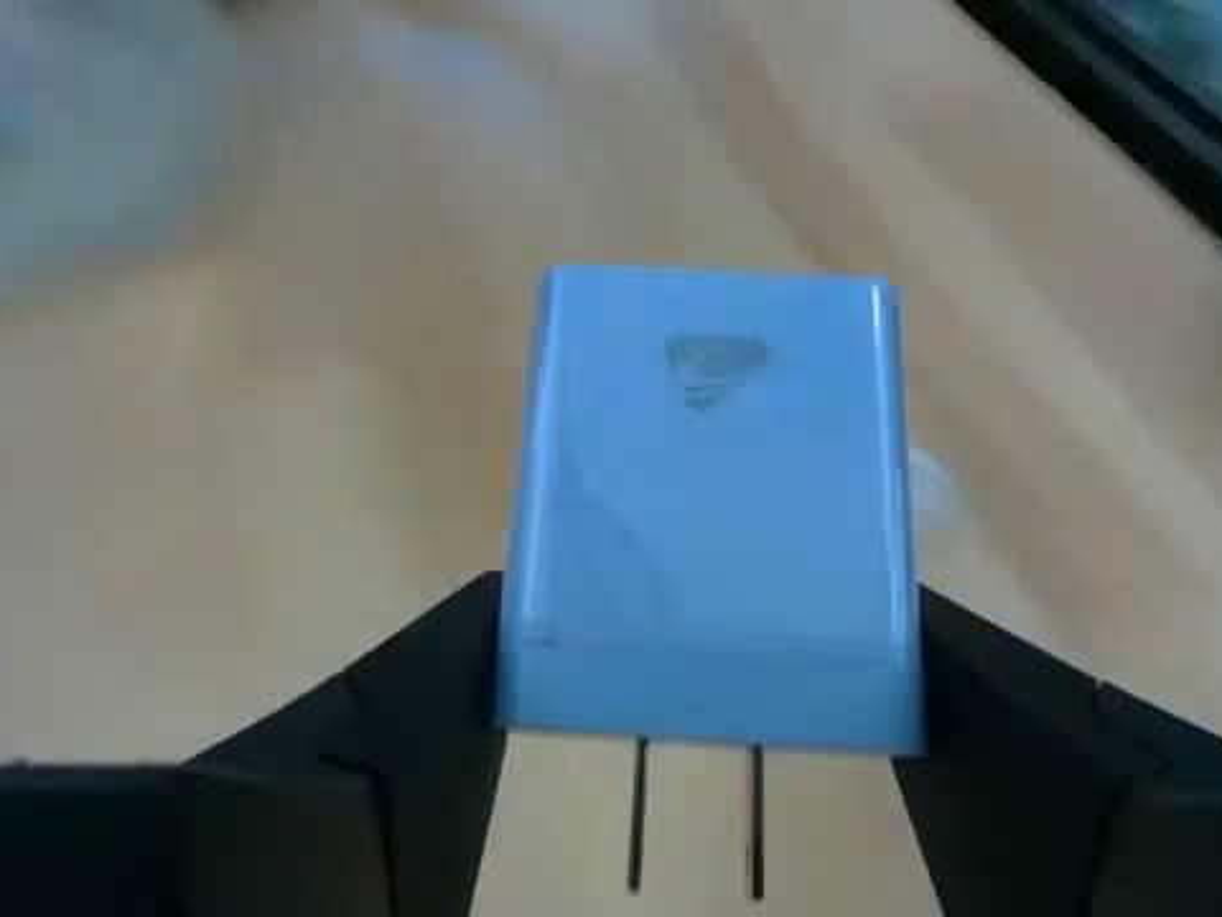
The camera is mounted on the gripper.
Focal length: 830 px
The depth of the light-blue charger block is three inches.
